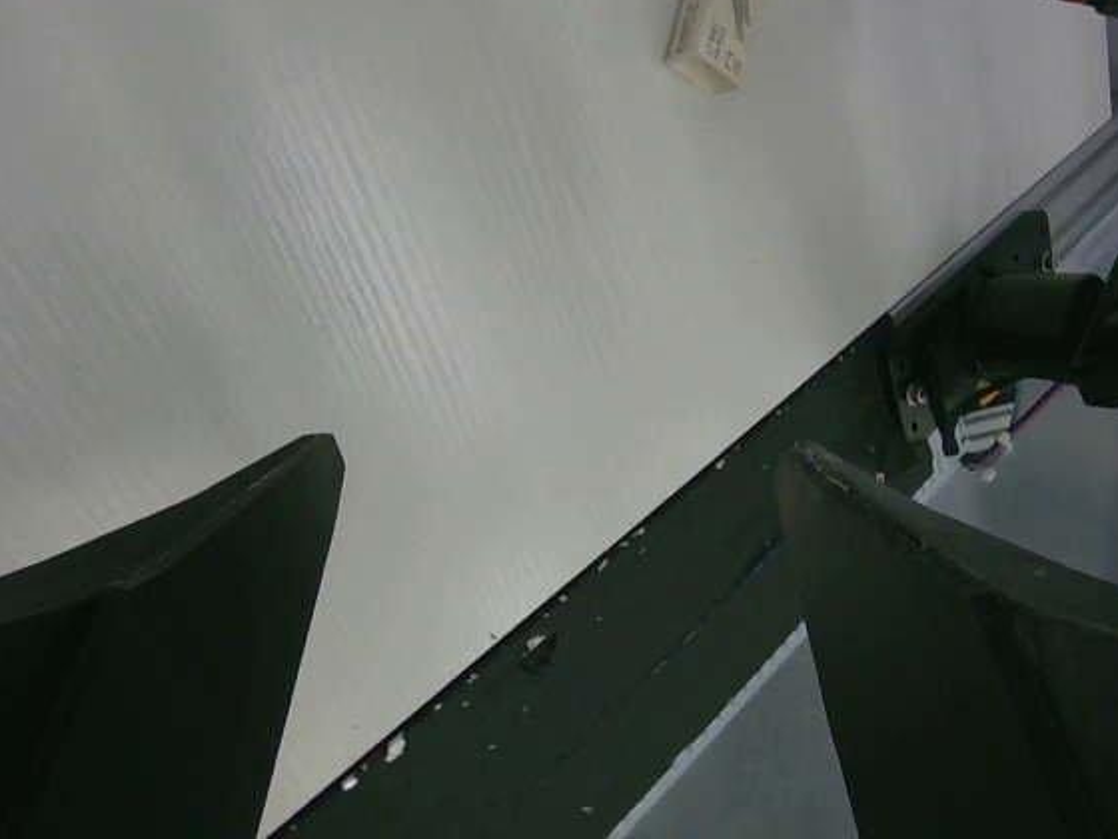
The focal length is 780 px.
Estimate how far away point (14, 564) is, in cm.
20.4
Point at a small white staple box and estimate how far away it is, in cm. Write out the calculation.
Location: (713, 18)
Opposite edges: (682, 5), (752, 21)
Span in pixels = sqrt((752 - 682)^2 + (21 - 5)^2) = 72 px
True span ≈ 3.0 cm
Depth = focal length * true span / span in pixels = 780 * 3.0 / 72 = 32.5 cm
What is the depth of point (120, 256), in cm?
21.0
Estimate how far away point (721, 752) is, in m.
0.388
